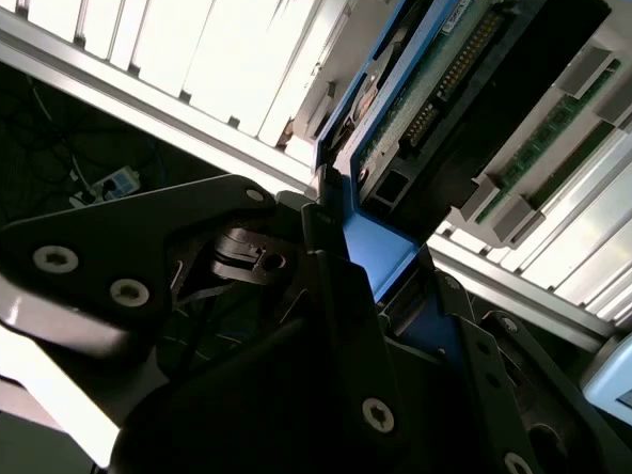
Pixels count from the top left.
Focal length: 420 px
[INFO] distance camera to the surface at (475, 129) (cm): 11.1
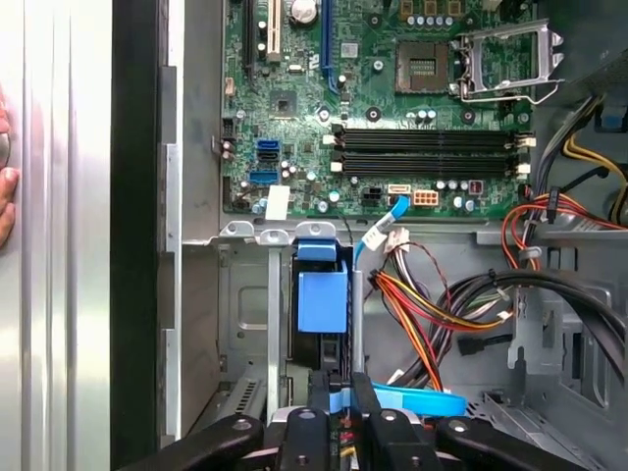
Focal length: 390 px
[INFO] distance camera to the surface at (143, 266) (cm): 15.4
